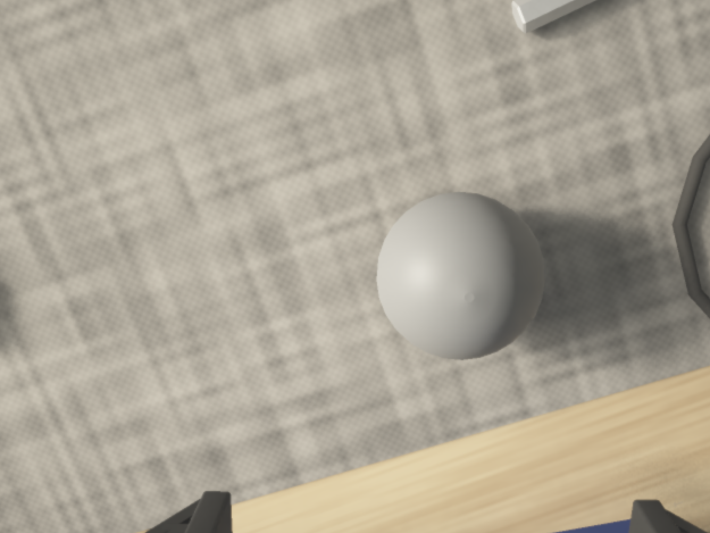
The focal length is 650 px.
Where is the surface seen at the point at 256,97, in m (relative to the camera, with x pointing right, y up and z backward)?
(-0.025, 0.043, -0.168)

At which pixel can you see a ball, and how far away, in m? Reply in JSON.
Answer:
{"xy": [460, 275], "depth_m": 0.135}

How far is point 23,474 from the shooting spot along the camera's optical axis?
0.195m

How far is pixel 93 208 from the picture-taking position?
0.176 meters

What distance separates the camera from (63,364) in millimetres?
186

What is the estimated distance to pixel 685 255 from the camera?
0.166 m

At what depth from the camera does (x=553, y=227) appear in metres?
0.170

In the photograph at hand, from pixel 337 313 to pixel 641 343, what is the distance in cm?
8.5

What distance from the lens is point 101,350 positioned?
185 mm

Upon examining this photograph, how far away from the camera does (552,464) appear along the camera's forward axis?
0.186 m

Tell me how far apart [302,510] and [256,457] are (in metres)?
0.022

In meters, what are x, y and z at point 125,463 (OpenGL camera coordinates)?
(-0.066, -0.057, -0.192)

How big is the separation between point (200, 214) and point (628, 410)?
0.131m

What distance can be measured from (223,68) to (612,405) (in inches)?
5.52

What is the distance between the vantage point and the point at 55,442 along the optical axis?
192mm
